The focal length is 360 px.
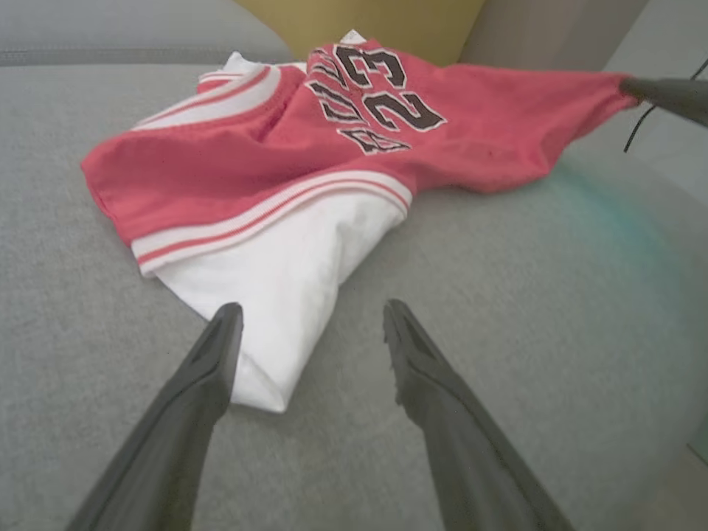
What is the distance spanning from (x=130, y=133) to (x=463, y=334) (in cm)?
18.5

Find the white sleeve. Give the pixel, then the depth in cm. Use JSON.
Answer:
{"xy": [273, 296], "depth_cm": 14.3}

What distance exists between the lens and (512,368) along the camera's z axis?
18.7 cm

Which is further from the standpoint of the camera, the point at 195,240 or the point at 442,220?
the point at 442,220

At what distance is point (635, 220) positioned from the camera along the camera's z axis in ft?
1.154

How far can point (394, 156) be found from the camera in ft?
0.690

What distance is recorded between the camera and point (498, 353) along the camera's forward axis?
0.189 metres

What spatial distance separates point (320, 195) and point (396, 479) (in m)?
0.126

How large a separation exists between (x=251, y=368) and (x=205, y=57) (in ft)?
1.782

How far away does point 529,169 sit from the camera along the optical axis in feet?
1.002

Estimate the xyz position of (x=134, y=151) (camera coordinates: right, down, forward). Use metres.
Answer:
(-0.099, -0.052, 0.153)

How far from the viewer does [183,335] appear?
135 millimetres

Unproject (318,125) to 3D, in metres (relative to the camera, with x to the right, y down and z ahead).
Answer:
(-0.021, -0.081, 0.209)

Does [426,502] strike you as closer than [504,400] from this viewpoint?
Yes

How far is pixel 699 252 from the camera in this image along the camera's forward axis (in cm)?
36.8

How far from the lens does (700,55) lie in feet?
2.304

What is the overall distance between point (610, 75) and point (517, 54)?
48.2cm

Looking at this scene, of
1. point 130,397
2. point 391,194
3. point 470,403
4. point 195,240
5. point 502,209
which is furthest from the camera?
point 502,209
